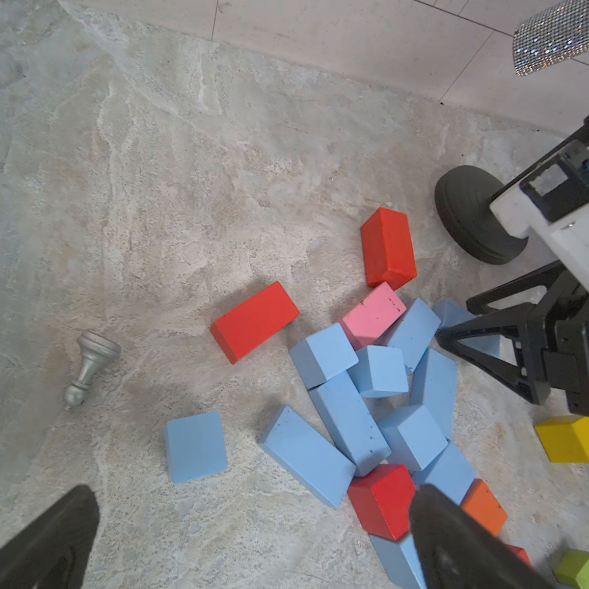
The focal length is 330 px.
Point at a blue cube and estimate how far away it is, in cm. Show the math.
Position in the image: (195, 440)
Opposite edges: (166, 453), (224, 442)
Size in the image = √((224 - 166)² + (453 - 442)²) = 59 px
Actual size ≈ 3.0 cm
Depth = focal length · actual size / size in the image = 330 · 3.0 / 59 = 16.8 cm
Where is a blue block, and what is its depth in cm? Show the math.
Position in the image: (299, 448)
Opposite edges: (271, 423), (346, 490)
Size in the image = √((346 - 271)² + (490 - 423)²) = 101 px
Actual size ≈ 6.0 cm
Depth = focal length · actual size / size in the image = 330 · 6.0 / 101 = 19.6 cm
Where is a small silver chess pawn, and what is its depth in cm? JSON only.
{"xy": [99, 350], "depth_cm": 18.2}
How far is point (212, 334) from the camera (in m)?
0.224
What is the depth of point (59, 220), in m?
0.220
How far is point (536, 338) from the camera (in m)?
0.206
